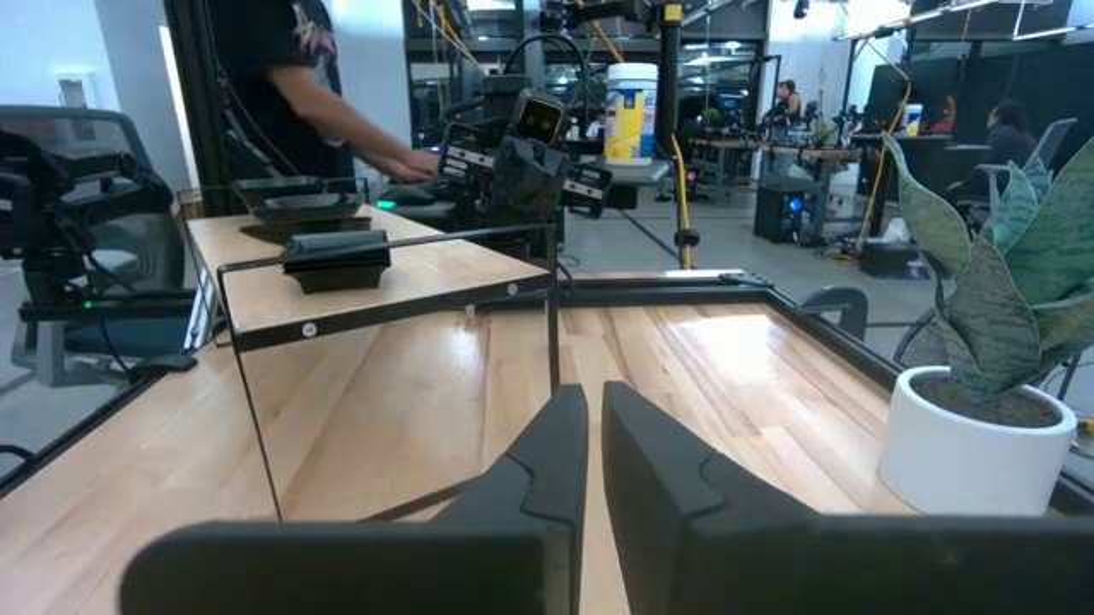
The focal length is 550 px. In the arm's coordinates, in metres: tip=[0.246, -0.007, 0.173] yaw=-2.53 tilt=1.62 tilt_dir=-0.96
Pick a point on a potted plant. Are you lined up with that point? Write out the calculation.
Potted plant: pixel (982, 433)
Spot straight below the gripper: below the image
Gap right in the image ≈ 0.255 m
Gap up in the image ≈ 0.195 m
Image right, in the arm's axes = (cos(yaw), sin(yaw)) = (cos(-2.53), sin(-2.53)) = (-0.819, -0.574)
Image up, in the arm's axes = (-sin(yaw), cos(yaw)) = (0.574, -0.819)
Move = gap right × image right + gap up × image up = 0.255 × (-0.819, -0.574) + 0.195 × (0.574, -0.819) = (-0.097, -0.306) m
New position = tip + move = (0.246, -0.007) + (-0.097, -0.306) = (0.149, -0.313) m
Length of the move = √((-0.097)² + (-0.306)²) = 0.321 m
Lined up (within 0.02 m)? 0.321 ≥ 0.02, so no
